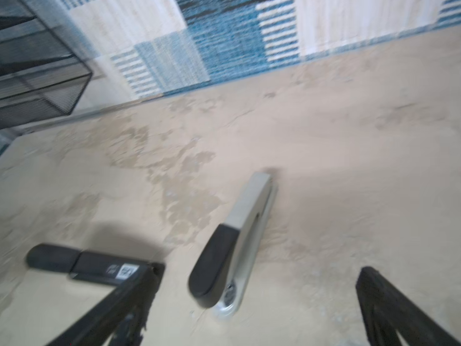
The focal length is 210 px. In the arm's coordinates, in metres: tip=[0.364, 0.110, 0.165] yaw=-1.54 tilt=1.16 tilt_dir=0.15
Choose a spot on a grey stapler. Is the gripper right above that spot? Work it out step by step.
Grey stapler: pixel (235, 246)
Where the gripper would land: (294, 315)
Error right in the picture: about -0.044 m
Error up in the picture: about 0.050 m
Picture right, in the arm's axes = (cos(yaw), sin(yaw)) = (cos(-1.54), sin(-1.54)) = (0.031, -1.000)
Picture up, in the arm's axes = (-sin(yaw), cos(yaw)) = (1.000, 0.031)
Move = error right * picture right + error up * picture up = -0.044 * (0.031, -1.000) + 0.050 * (1.000, 0.031) = (0.049, 0.046) m
New position = tip + move = (0.364, 0.110) + (0.049, 0.046) = (0.413, 0.156) m
Length of the move = sqrt(0.049^2 + 0.046^2) = 0.067 m
Lined up (within 0.02 m)? 0.067 >= 0.02, so no
